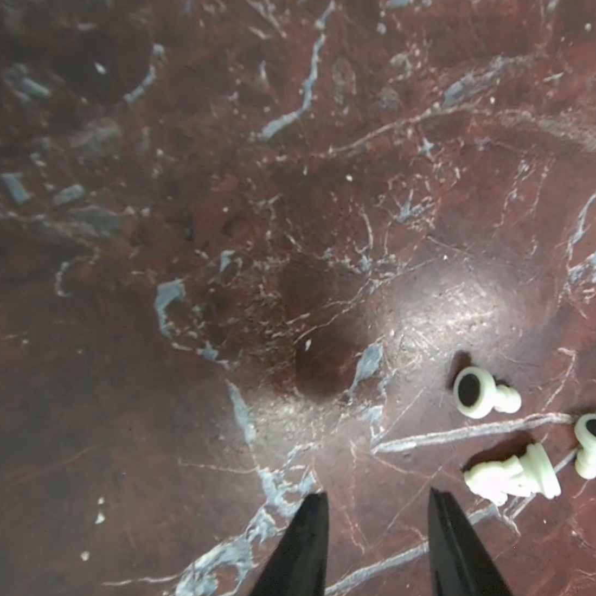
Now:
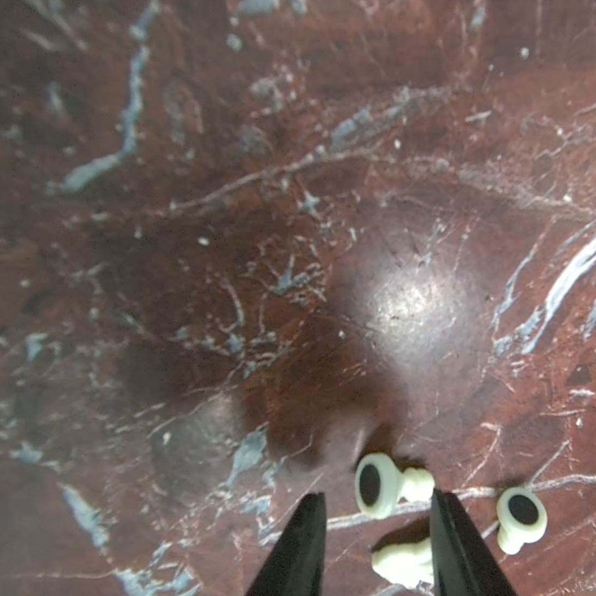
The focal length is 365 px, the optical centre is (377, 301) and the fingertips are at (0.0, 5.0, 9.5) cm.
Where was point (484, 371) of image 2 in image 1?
[560, 297]
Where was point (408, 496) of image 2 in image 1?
[500, 407]
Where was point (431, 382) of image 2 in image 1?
[516, 305]
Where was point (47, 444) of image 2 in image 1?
[223, 345]
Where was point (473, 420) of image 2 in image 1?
[551, 344]
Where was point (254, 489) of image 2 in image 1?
[370, 398]
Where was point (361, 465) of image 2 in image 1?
[459, 379]
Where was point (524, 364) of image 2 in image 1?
[594, 291]
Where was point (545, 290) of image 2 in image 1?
out of view
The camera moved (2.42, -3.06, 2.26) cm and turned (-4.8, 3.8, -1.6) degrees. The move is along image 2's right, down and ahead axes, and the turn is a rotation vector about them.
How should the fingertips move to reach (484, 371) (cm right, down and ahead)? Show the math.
In image 1: (560, 297)
Lens distortion: small
Corrected for the turn = (560, 297) rotated by (4.8, -3.8, 1.6) degrees = (532, 272)
Parallax in y = 272 - 371 = -99 px
Pixels from centre = 272 - 301 = -29 px
Depth = (focal length · move down - pixels from centre · move ahead) / parallax = (365 · (-3.06) - (-29) · 2.26) / (-99) = (-1116.9 - (-65.54)) / (-99) = -1051.36 / (-99) = 10.6 cm
Right of the camera = (x - centre x) · depth / focal length = (484 - 377) · 10.6 / 365 = 3.1 cm
Down from the camera = (y - centre y) · depth / focal length = (371 - 301) · 10.6 / 365 = 2.0 cm
Offset = (right, down, depth) - fingertips = (3.1, 2.0, 10.6) - (0.0, 5.0, 9.5) = (3.1, -3.0, 1.1) cm
Between the fingers? no
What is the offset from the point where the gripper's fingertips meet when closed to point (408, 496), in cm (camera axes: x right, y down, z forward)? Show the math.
In image 1: (500, 407)
Lens distortion: small
Corrected for the turn = (500, 407) rotated by (4.8, -3.8, 1.6) degrees = (469, 376)
Parallax in y = 376 - 496 = -120 px
Pixels from centre = 376 - 301 = 75 px
Depth = (focal length · move down - pixels from centre · move ahead) / parallax = (365 · (-3.06) - 75 · 2.26) / (-120) = (-1116.9 - 169.5) / (-120) = -1286.4 / (-120) = 10.7 cm
Right of the camera ≈ 0.9 cm
Down from the camera ≈ 5.3 cm
Offset = (right, down, depth) - fingertips = (0.9, 5.3, 10.7) - (0.0, 5.0, 9.5) = (0.9, 0.3, 1.2) cm
Between the fingers? maybe
